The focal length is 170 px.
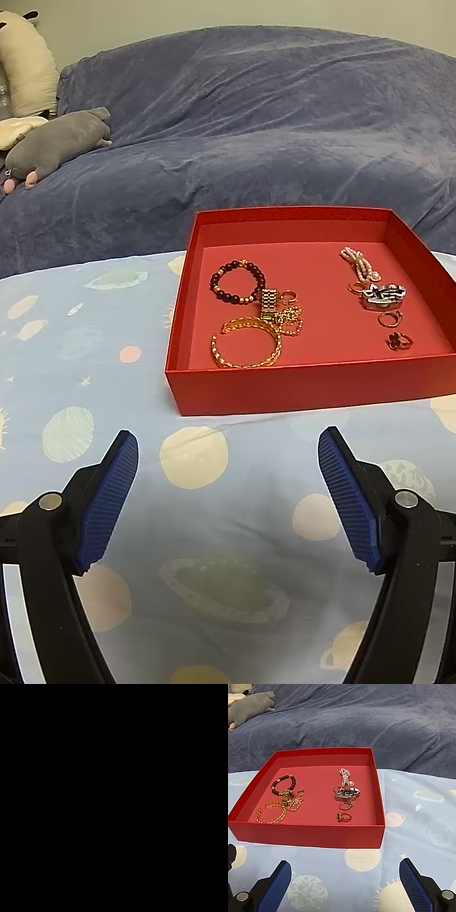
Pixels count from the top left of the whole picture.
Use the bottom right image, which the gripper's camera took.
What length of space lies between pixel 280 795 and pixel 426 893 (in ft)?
1.06

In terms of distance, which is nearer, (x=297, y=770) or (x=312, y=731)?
(x=297, y=770)

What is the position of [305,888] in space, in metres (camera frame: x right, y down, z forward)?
(-0.047, 0.113, 0.191)

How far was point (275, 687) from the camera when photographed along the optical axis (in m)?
1.17

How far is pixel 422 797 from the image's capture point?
0.31 meters

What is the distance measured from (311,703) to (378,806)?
3.596 feet

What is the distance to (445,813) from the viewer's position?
0.28 m

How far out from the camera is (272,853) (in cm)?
23.2

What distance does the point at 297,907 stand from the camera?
0.17m

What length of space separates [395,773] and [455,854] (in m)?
0.23

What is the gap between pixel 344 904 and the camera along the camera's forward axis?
0.570 feet

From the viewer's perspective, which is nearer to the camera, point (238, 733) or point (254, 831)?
point (254, 831)

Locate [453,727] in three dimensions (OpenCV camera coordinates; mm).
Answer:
(604, -402, 733)

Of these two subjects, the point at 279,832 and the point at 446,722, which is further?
the point at 446,722

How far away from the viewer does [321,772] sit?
1.304 feet

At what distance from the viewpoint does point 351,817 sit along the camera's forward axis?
0.919ft

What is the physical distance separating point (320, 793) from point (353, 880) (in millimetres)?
188
